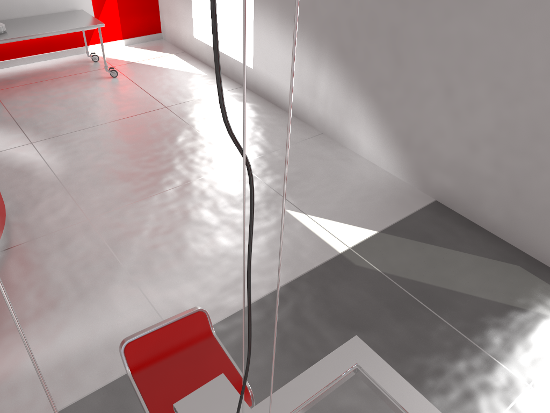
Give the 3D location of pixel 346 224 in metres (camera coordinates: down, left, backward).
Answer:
(0.15, -0.60, -3.96)

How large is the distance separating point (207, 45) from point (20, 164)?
10.1 ft

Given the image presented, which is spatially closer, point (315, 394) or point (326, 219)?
point (315, 394)

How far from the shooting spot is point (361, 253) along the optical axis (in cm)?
369

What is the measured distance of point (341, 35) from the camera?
4503mm

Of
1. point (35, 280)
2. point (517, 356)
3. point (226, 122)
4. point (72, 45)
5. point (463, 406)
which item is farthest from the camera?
point (72, 45)

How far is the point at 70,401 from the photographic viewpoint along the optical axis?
262 centimetres

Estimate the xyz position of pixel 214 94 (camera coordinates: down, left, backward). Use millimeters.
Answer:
(-1387, 755, -5901)

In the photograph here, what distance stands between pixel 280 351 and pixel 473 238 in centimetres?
196

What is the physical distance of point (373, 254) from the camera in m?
3.69

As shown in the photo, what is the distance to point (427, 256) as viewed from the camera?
3693 millimetres

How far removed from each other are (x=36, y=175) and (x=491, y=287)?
3950 millimetres

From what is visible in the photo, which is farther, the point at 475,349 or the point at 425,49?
the point at 425,49

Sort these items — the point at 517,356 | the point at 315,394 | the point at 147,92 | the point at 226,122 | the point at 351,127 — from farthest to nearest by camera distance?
the point at 147,92, the point at 351,127, the point at 517,356, the point at 315,394, the point at 226,122

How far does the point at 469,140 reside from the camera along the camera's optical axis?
3816 millimetres

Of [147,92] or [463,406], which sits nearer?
[463,406]

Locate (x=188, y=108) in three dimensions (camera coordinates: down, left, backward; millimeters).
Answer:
(-1137, 1011, -5553)

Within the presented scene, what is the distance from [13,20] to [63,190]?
2.89m

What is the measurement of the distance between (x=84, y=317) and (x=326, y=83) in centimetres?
321

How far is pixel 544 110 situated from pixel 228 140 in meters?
2.92

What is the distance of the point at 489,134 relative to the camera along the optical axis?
144 inches

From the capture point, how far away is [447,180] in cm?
412

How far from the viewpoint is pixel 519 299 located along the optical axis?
3.37 m
